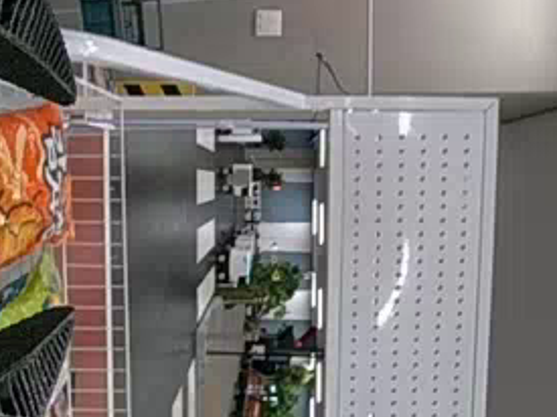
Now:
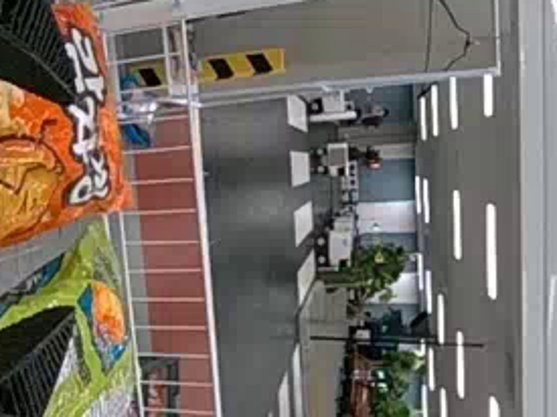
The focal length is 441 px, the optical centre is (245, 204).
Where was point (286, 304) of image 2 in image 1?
[184, 320]
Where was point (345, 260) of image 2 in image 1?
[244, 277]
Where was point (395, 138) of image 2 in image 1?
[297, 163]
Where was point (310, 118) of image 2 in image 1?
[218, 138]
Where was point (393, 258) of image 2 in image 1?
[289, 276]
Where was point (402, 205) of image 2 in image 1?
[299, 226]
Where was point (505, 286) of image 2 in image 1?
hidden
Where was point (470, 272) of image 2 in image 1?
hidden
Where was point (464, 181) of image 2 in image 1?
hidden
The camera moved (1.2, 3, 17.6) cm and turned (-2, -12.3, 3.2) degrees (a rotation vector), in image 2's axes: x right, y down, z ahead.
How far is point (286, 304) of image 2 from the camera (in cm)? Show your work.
In image 1: (184, 320)
Lens distortion: small
Corrected for the turn = (184, 320) rotated by (2, 12.3, -3.2) degrees = (285, 304)
Parallax in x = 285 - 286 = -1 px, too small to triangulate
Depth by eye: about 618.8 cm
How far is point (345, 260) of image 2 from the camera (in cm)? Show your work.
In image 1: (244, 277)
Lens distortion: small
Corrected for the turn = (244, 277) rotated by (2, 12.3, -3.2) degrees = (344, 260)
Parallax in x = 344 - 345 = -1 px, too small to triangulate
Depth by eye: about 904.7 cm
